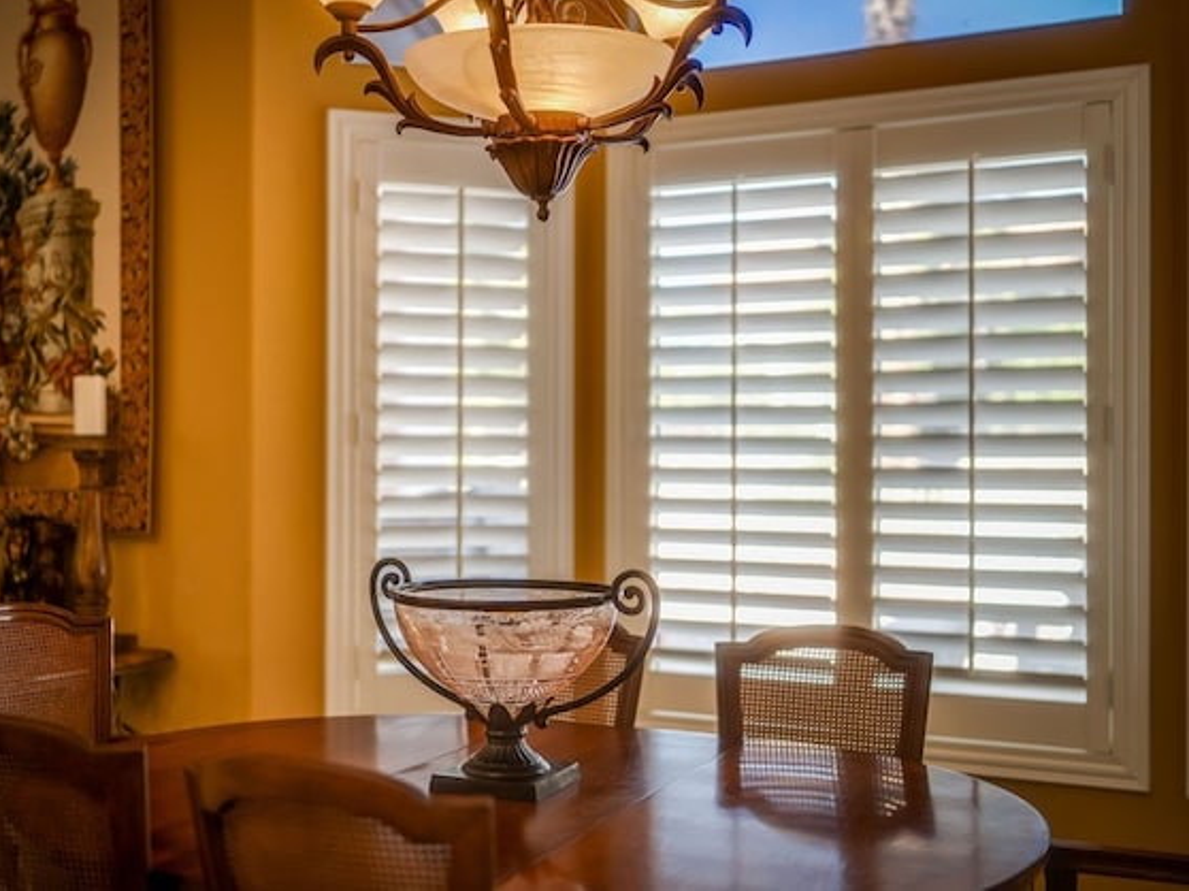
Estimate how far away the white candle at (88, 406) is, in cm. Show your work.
Opposite edges: (90, 374), (90, 437)
Physical span: about 15.4 cm
Span in the image = 437 - 374 = 63 px
Focal length: about 1350 px
Depth = focal length * physical span / span in the image = 1350 * 15.4 / 63 = 330.0 cm
